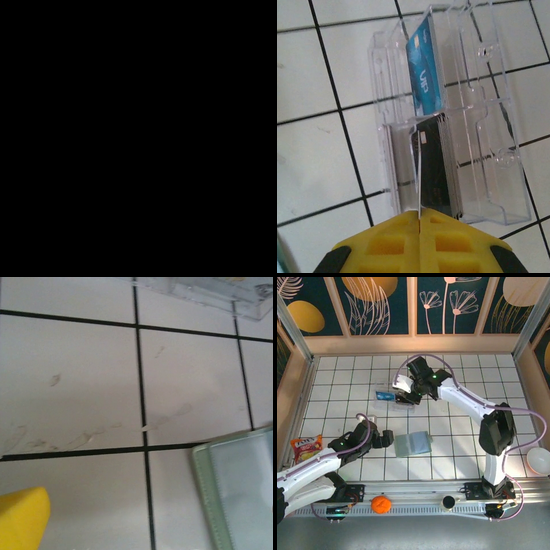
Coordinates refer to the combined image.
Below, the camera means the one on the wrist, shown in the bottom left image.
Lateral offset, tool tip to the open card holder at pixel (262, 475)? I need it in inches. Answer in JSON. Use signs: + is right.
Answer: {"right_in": 3.3}
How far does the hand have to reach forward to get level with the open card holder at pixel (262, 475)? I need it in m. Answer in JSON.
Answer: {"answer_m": 0.075}
